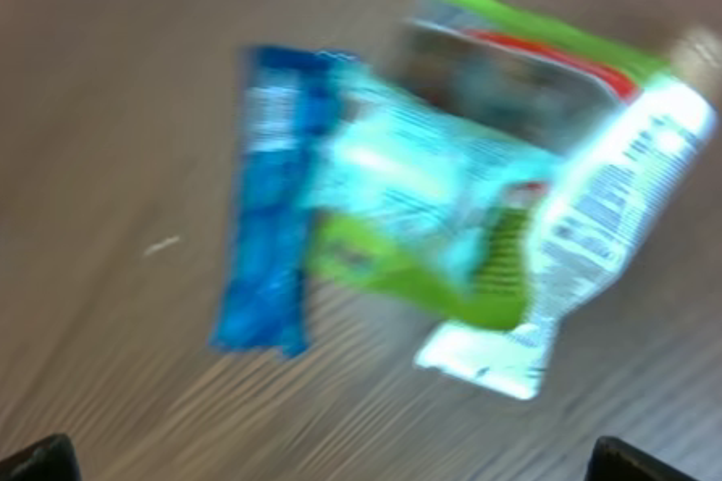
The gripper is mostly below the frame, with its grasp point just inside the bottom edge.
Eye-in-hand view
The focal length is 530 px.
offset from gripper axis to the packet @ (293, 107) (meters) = left 0.023, then up 0.032
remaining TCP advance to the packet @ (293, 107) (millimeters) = 246
